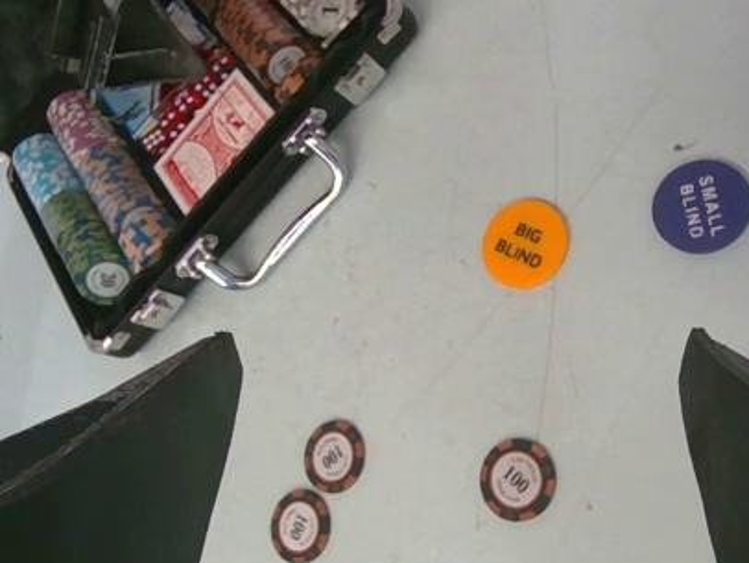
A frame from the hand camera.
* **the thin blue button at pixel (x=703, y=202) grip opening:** 4.7 cm
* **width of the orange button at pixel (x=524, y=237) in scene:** 4.7 cm
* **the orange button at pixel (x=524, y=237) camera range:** 42.8 cm
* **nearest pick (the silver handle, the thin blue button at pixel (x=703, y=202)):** the thin blue button
